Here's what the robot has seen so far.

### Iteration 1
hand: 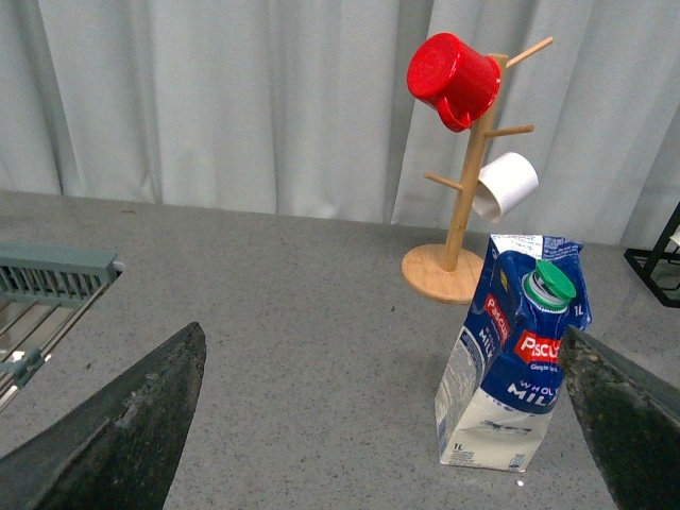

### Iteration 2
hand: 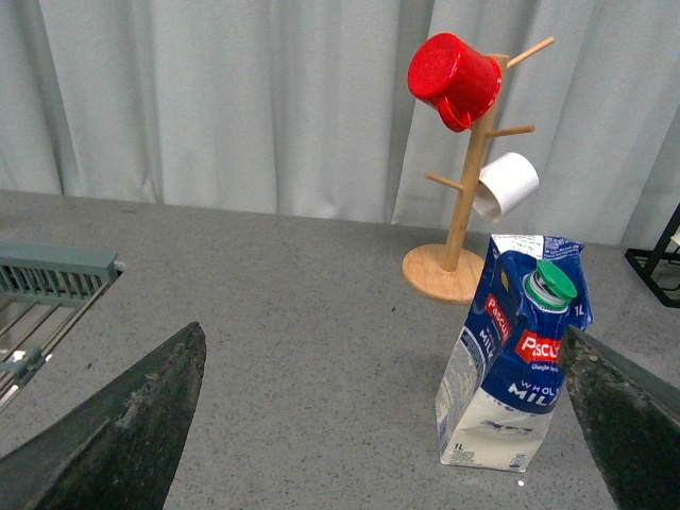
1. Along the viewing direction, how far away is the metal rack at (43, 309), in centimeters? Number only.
58.6
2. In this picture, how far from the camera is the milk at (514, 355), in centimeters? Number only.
27.6
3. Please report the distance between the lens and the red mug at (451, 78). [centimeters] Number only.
40.1
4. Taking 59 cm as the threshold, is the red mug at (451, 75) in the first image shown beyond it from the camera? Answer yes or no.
No
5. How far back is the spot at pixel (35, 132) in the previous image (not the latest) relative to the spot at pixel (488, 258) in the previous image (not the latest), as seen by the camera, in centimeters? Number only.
37.3
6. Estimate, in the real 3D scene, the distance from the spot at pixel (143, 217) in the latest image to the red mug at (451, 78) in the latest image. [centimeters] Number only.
52.9
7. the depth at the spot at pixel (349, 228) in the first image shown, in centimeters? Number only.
70.5
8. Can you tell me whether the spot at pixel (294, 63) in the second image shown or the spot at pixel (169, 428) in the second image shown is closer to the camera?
spot at pixel (169, 428) in the second image shown
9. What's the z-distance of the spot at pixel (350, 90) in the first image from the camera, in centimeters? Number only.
60.9
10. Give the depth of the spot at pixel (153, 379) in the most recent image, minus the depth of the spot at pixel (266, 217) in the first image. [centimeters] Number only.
-64.1
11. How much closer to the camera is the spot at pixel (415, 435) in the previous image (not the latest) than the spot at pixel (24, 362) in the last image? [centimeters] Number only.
6.1
